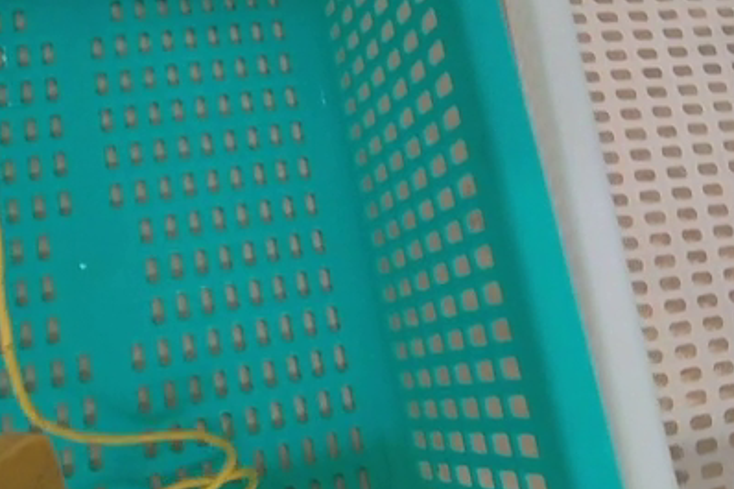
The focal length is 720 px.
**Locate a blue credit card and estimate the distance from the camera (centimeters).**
Can't see any blue credit card.

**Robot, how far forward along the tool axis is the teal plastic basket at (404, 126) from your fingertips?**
16.0 centimeters.

